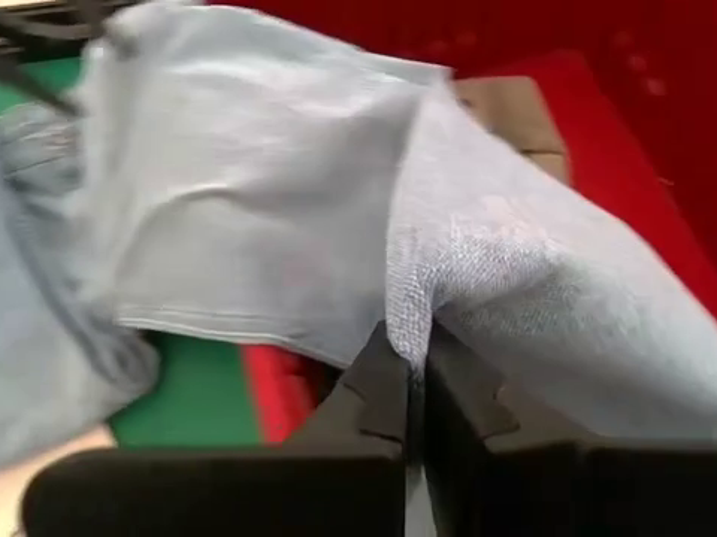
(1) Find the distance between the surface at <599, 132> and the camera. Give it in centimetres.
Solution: In this image, the depth of the surface at <599, 132> is roughly 53.6 centimetres.
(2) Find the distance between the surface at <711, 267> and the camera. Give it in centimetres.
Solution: In this image, the depth of the surface at <711, 267> is roughly 48.1 centimetres.
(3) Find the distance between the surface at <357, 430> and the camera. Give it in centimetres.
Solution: In this image, the depth of the surface at <357, 430> is roughly 6.1 centimetres.
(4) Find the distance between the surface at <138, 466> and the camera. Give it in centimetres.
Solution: In this image, the depth of the surface at <138, 466> is roughly 3.4 centimetres.
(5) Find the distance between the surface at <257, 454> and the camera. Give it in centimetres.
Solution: In this image, the depth of the surface at <257, 454> is roughly 3.4 centimetres.
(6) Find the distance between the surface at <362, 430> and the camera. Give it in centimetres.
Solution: In this image, the depth of the surface at <362, 430> is roughly 6.1 centimetres.
